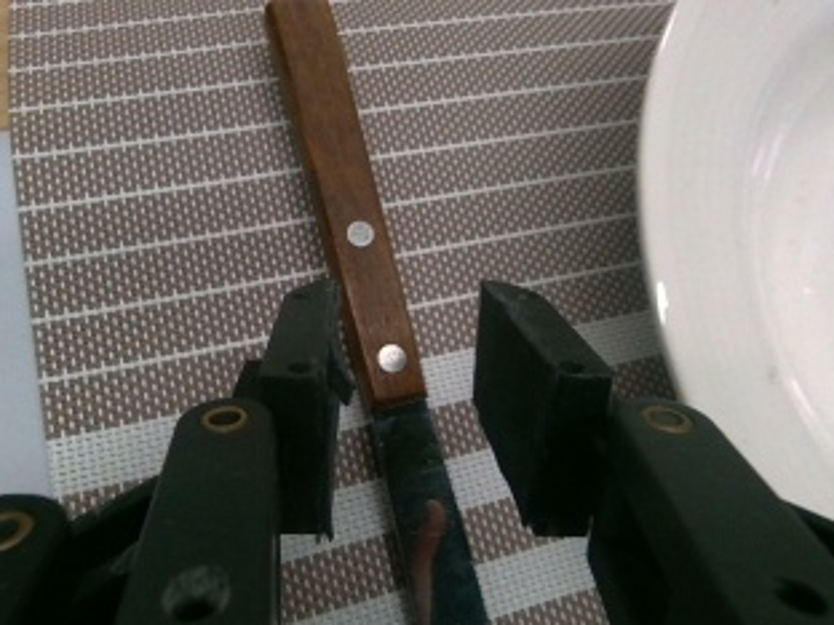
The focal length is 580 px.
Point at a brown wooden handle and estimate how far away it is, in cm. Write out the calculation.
Pixel: (319, 62)
Opposite edges: (318, 207), (377, 192)
Size in pixels = √((377 − 318)² + (207 − 192)²) = 61 px
Actual size ≈ 1.4 cm
Depth = focal length × actual size ÷ size in pixels = 580 × 1.4 ÷ 61 = 13.3 cm
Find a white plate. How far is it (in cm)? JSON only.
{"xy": [776, 180], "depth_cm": 14.4}
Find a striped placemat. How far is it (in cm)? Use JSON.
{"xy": [172, 241], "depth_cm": 13.2}
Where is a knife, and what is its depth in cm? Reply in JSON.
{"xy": [434, 551], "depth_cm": 10.4}
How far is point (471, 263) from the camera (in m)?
0.141
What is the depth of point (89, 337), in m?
0.124
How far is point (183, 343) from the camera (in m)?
0.127
